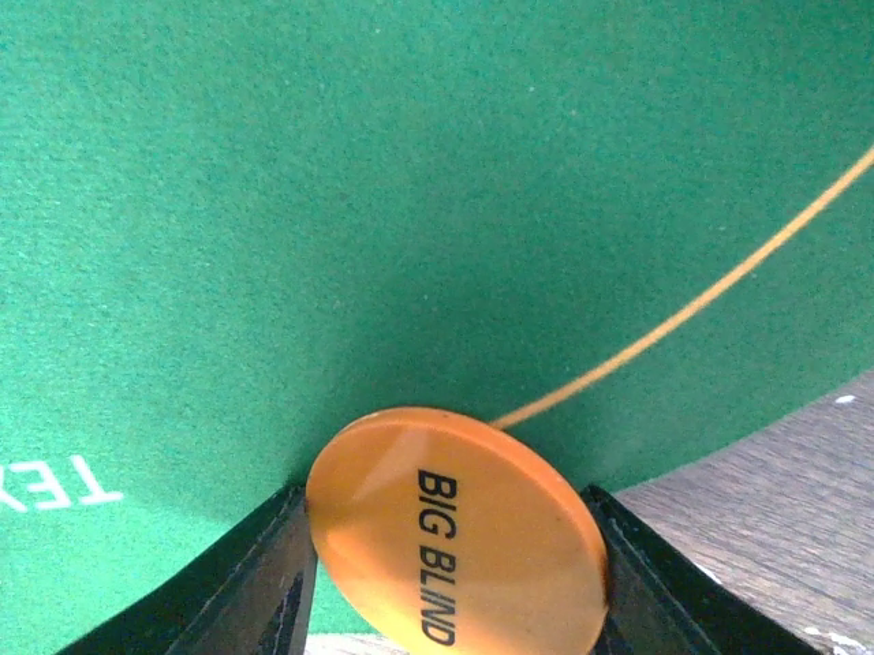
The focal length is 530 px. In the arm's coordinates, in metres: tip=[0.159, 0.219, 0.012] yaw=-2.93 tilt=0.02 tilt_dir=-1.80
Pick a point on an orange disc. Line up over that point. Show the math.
Orange disc: pixel (451, 535)
Spot straight below the gripper: (443, 519)
Gap right in the picture: about 0.001 m
Gap up in the picture: about 0.010 m, ignoring height (the point only appears below the landing spot because of the viewpoint)
Picture right, in the arm's axes = (cos(yaw), sin(yaw)) = (cos(-2.93), sin(-2.93)) = (-0.978, -0.210)
Picture up, in the arm's axes = (-sin(yaw), cos(yaw)) = (0.210, -0.978)
Move = gap right * picture right + gap up * picture up = 0.001 * (-0.978, -0.210) + 0.010 * (0.210, -0.978) = (0.001, -0.010) m
Target = tip + move = (0.159, 0.219) + (0.001, -0.010) = (0.160, 0.209) m
Distance to move = sqrt(0.001^2 + (-0.010)^2) = 0.010 m
Lined up to begin with (within 0.02 m)? 0.010 < 0.02, so yes
